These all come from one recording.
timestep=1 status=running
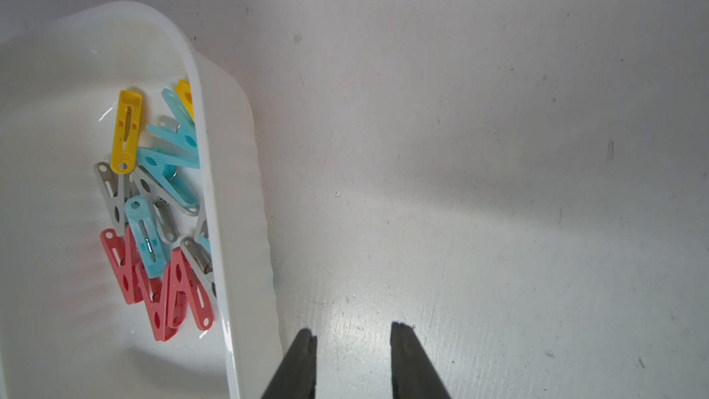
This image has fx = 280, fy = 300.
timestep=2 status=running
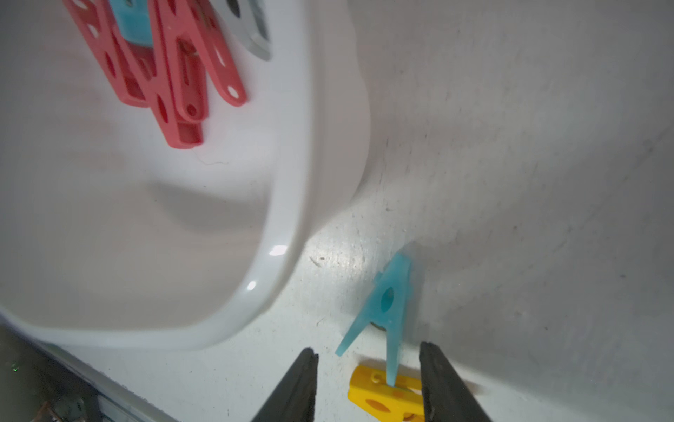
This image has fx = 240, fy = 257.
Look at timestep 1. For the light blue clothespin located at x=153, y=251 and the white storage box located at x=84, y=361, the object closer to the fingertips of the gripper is the light blue clothespin.
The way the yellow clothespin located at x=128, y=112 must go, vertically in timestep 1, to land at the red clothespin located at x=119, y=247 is down.
